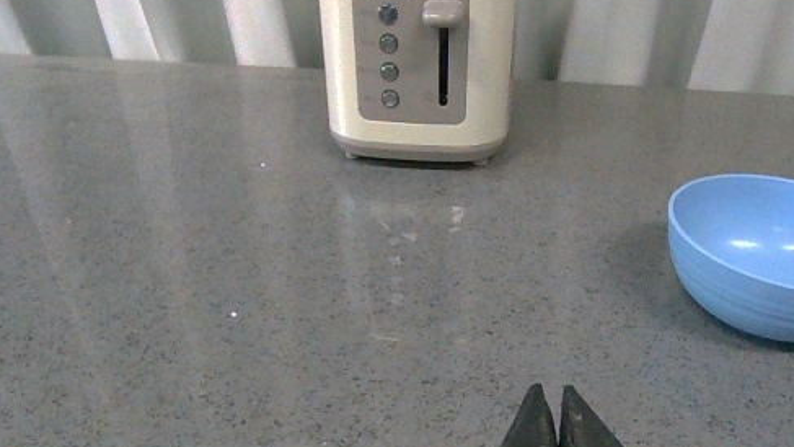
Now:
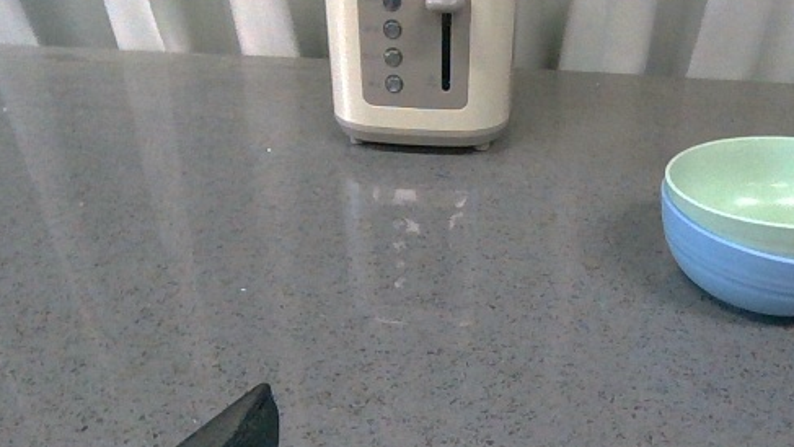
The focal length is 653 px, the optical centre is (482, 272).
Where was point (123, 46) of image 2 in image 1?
[117, 55]
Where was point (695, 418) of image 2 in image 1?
out of view
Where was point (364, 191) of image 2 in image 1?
[359, 209]
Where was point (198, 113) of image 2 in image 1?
[191, 125]
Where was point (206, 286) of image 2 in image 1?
[195, 310]
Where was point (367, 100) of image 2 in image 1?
[363, 115]
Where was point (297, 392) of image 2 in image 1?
[287, 425]
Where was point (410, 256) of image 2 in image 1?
[405, 278]
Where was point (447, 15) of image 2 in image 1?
[444, 30]
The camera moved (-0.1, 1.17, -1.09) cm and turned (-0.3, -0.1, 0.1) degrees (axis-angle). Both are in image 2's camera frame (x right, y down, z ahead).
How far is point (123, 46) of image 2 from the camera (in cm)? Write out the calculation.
In image 1: (117, 55)
Lens distortion: small
Corrected for the turn = (117, 55) rotated by (0.3, 0.1, -0.1) degrees = (117, 52)
Disparity in x = 117 - 123 = -6 px, too small to triangulate
Estimated depth ~ 79.7 cm
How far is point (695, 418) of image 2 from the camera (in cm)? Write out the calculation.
In image 1: out of view, so can't triangulate
Estimated depth ~ 30.4 cm
